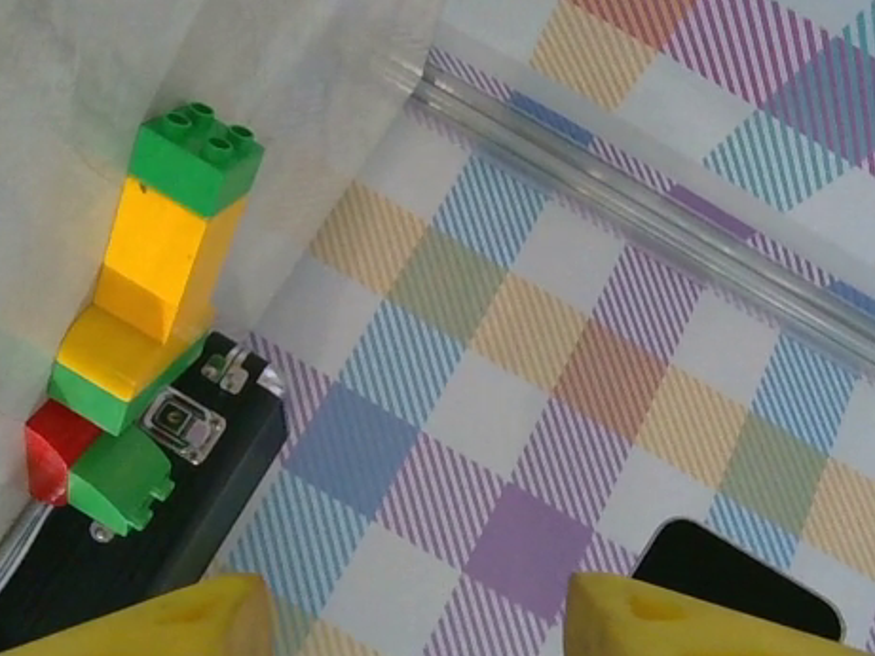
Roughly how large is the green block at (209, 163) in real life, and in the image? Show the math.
Real size ≈ 4.1 cm
Endpoints: (144, 125), (250, 187)
Apparent size = √((250 - 144)² + (187 - 125)²) = 123 px
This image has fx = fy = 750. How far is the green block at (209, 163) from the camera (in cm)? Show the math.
Depth = focal length · real size / apparent size = 750 · 4.1 / 123 = 25.0 cm
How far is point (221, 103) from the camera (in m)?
0.291
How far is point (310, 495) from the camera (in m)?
0.629
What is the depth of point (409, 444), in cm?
65.4
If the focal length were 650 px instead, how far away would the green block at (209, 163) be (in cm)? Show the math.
Depth = focal length · real size / apparent size = 650 · 4.1 / 123 = 21.7 cm
